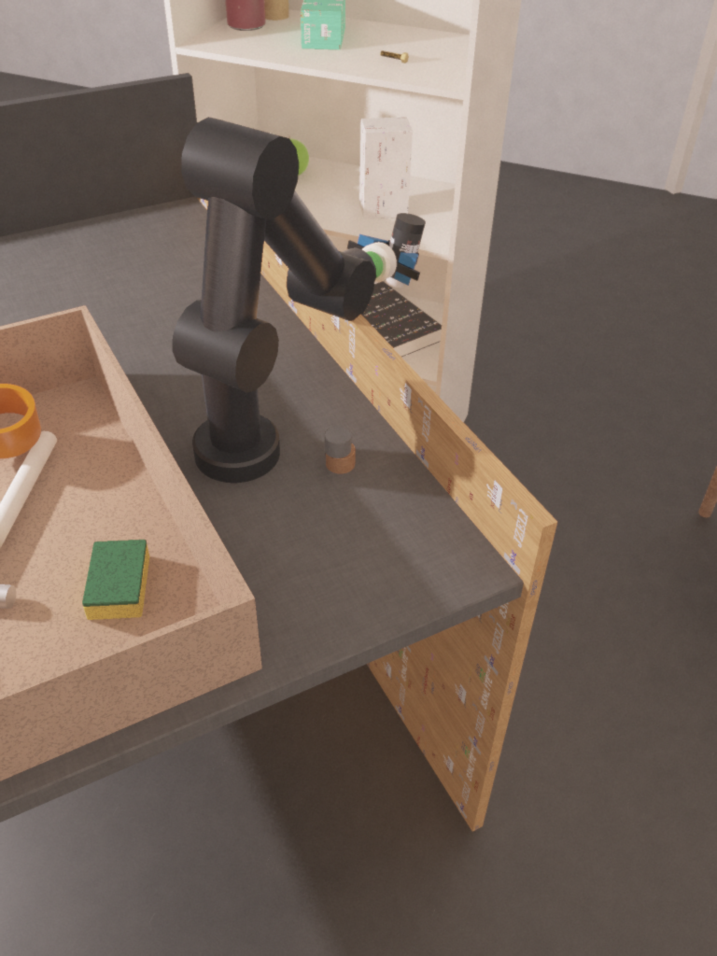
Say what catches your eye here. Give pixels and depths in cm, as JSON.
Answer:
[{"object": "sponge", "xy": [116, 580], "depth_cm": 99.6}]

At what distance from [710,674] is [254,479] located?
106.3cm

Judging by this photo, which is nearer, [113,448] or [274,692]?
[274,692]

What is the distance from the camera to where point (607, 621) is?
1804mm

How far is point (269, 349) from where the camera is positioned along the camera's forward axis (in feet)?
3.53

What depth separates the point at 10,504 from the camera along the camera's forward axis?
42.88 inches

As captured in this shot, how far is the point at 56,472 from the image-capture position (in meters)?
1.17

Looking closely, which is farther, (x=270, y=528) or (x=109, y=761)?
(x=270, y=528)

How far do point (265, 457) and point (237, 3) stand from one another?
1.00 m

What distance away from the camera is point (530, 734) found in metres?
1.61

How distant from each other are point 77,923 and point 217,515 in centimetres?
73.2

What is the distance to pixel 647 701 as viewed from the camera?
166.7cm

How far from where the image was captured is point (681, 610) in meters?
1.83

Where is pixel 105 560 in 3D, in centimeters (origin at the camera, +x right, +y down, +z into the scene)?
(-29.2, 9.6, 101.7)

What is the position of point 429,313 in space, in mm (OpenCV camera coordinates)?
(168, -388, 2068)

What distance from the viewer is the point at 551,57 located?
10.259 ft

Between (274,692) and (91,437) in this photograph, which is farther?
(91,437)

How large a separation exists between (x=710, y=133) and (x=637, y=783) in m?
2.45
